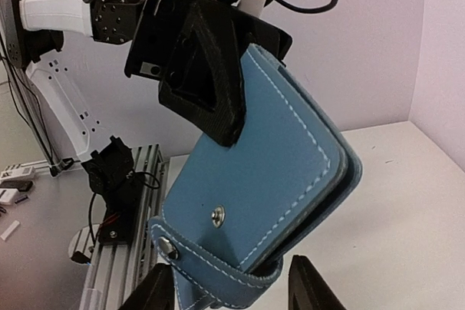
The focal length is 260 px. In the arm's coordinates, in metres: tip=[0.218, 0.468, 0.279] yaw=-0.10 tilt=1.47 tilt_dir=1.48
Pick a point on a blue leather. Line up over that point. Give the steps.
Blue leather: at (290, 169)
Where the gripper would land: (224, 275)
Offset right in the picture ≈ 0.023 m
Offset up in the picture ≈ 0.000 m
Picture right, in the arm's axes = (cos(yaw), sin(yaw)) = (cos(-0.10), sin(-0.10)) = (0.995, -0.100)
Picture up, in the arm's axes = (-sin(yaw), cos(yaw)) = (0.100, 0.995)
Move = offset right × picture right + offset up × picture up = 0.023 × (0.995, -0.100) + 0.000 × (0.100, 0.995) = (0.023, -0.002) m
New position = tip + move = (0.218, 0.468) + (0.023, -0.002) = (0.241, 0.466) m
Distance to move = √(0.023² + (-0.002)²) = 0.023 m
Already lined up (within 0.02 m)? 0.023 ≥ 0.02, so no
